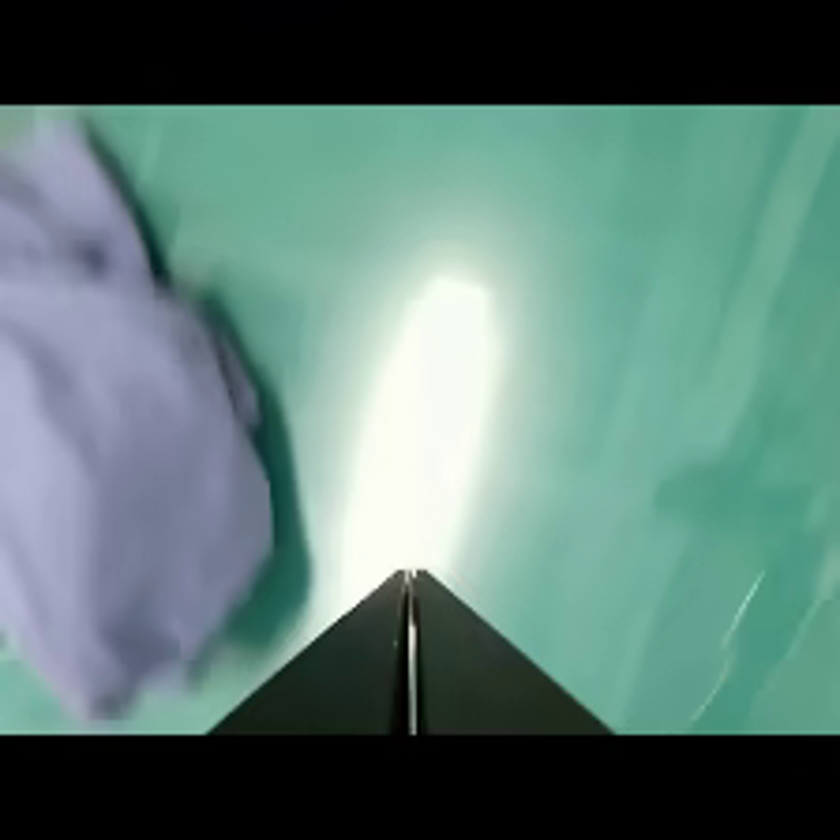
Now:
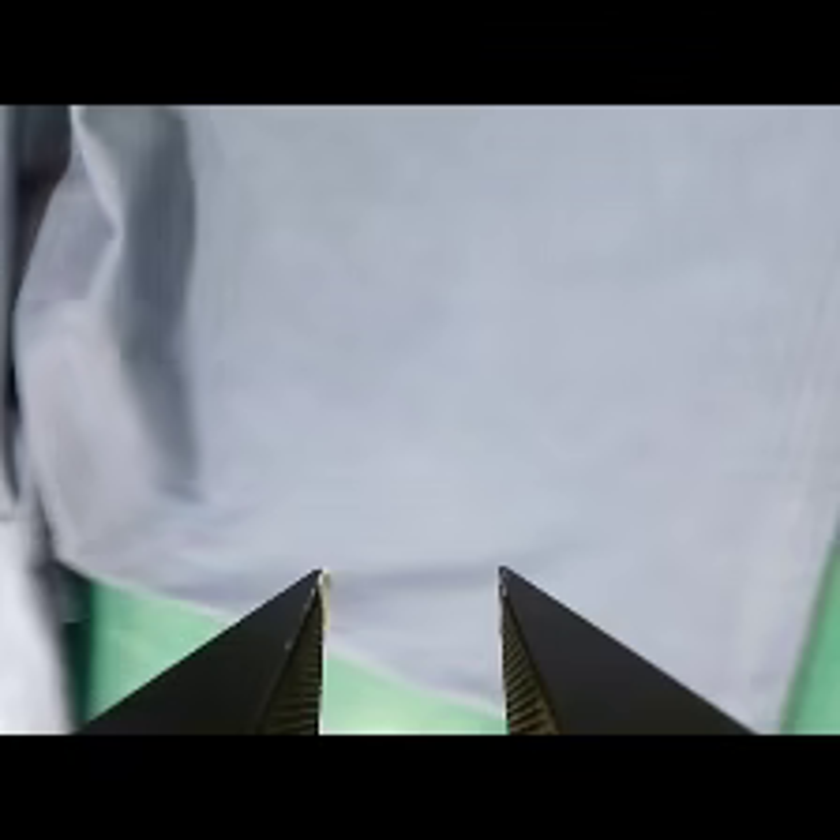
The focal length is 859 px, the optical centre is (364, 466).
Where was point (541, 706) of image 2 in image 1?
on the gripper
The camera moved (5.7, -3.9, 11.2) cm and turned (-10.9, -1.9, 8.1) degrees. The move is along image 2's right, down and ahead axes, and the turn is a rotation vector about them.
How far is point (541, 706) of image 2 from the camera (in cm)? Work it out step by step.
Match in image 1: it moves with the camera, so can't triangulate
Depth ≈ 13.9 cm
